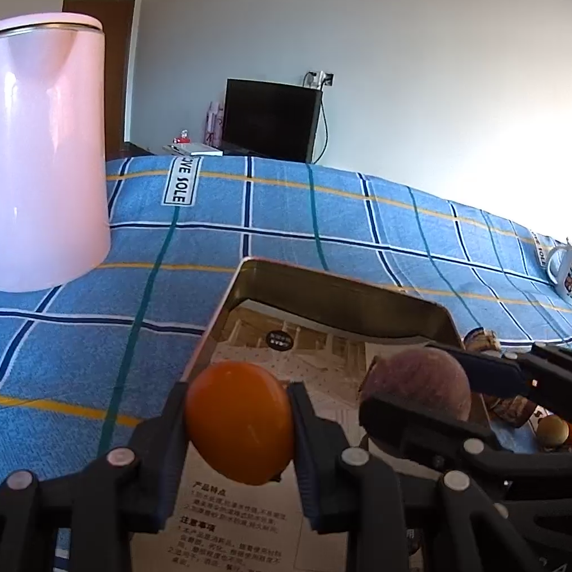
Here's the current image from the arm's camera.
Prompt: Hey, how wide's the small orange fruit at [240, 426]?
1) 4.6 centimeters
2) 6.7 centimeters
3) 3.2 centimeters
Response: 3

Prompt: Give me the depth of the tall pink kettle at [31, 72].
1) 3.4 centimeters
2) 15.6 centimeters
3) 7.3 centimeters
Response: 2

